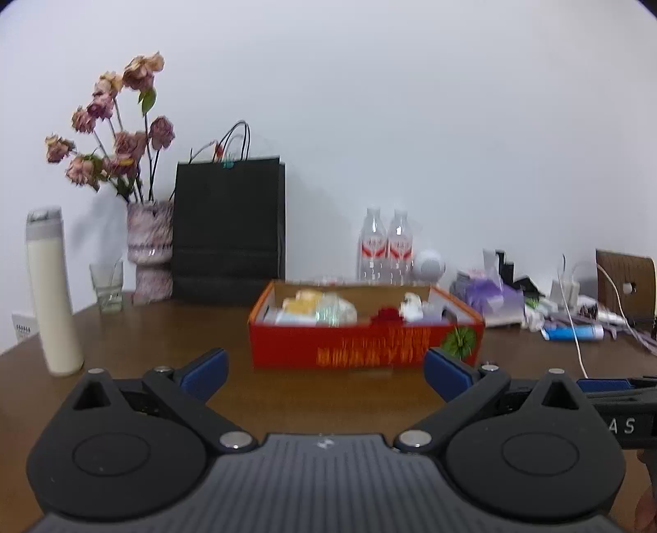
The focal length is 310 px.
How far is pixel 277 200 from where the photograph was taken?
62.1 cm

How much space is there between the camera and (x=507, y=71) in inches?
25.90

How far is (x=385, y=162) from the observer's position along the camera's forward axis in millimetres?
722

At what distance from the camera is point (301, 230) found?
0.755 meters

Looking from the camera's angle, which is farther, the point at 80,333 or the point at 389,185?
the point at 389,185

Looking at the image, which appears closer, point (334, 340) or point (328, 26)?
point (334, 340)

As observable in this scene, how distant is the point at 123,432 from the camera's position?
5.2 cm

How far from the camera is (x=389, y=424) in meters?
0.290

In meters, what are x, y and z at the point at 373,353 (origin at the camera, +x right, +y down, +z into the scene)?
(0.061, 0.104, 0.397)

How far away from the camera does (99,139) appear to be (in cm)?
67.1

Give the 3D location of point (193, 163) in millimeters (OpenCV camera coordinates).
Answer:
(-304, -254, 616)

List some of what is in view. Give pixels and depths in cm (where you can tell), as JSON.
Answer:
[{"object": "blue tube", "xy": [568, 331], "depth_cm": 47.8}, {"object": "tall white flask", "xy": [51, 291]}, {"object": "glass", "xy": [108, 283]}, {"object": "black bag", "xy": [230, 229], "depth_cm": 63.5}, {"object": "vase", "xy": [148, 246], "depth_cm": 62.9}, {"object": "box", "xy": [365, 342], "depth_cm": 39.2}]

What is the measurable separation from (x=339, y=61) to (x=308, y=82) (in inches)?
4.16

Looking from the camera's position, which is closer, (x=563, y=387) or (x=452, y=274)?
(x=563, y=387)

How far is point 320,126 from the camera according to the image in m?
0.701

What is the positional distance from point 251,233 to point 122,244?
45.3cm

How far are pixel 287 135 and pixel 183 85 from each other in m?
0.352

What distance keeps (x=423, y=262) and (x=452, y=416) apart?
0.673m
